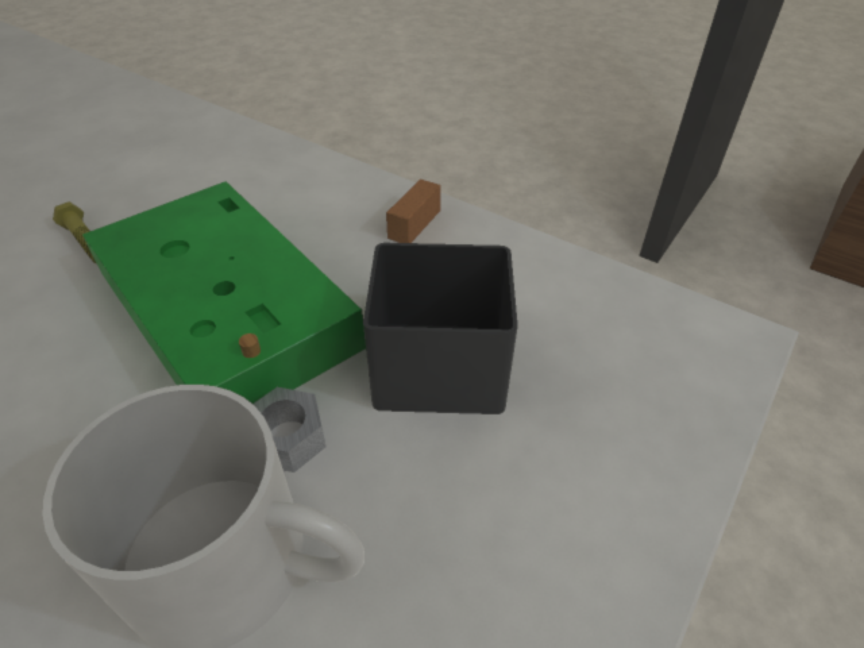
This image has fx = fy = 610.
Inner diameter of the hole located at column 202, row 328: 15 mm
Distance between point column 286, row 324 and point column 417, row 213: 151 mm
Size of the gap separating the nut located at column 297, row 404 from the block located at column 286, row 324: 9 mm
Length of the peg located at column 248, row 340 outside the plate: 9 mm
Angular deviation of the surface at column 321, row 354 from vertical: 0°
